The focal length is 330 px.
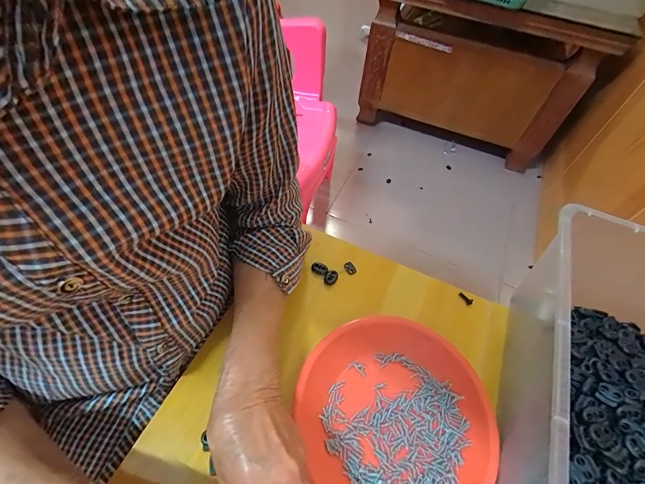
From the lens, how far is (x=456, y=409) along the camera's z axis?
13.62 inches

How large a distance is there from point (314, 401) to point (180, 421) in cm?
13.5

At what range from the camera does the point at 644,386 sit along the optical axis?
332 mm

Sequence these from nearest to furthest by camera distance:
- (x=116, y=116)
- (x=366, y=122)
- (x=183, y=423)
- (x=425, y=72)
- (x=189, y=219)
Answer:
(x=116, y=116)
(x=189, y=219)
(x=183, y=423)
(x=425, y=72)
(x=366, y=122)

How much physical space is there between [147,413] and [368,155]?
3.705 feet

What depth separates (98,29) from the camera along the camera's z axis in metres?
0.151

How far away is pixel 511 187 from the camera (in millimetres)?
1198

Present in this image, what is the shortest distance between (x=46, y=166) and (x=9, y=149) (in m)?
0.015

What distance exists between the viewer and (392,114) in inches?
52.28

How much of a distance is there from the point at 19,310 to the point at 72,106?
12.4cm

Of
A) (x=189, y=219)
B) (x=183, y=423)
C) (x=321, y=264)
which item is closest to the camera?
(x=189, y=219)

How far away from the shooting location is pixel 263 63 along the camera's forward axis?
8.93 inches

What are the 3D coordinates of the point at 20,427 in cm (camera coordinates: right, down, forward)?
(-24.6, 15.2, 27.3)

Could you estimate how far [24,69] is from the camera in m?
0.121

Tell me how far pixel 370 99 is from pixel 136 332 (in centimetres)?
117.4

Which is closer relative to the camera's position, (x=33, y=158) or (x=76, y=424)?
(x=33, y=158)

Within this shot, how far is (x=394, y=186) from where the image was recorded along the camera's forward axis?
1219 mm

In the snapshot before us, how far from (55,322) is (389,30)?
114.5cm

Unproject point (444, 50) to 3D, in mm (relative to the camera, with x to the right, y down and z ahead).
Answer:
(371, -585, 1020)

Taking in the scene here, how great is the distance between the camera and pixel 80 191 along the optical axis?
0.590 ft

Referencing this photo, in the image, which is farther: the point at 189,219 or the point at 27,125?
the point at 189,219

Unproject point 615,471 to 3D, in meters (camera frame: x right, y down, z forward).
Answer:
(0.252, 0.197, 0.288)

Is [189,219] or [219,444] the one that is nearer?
[189,219]
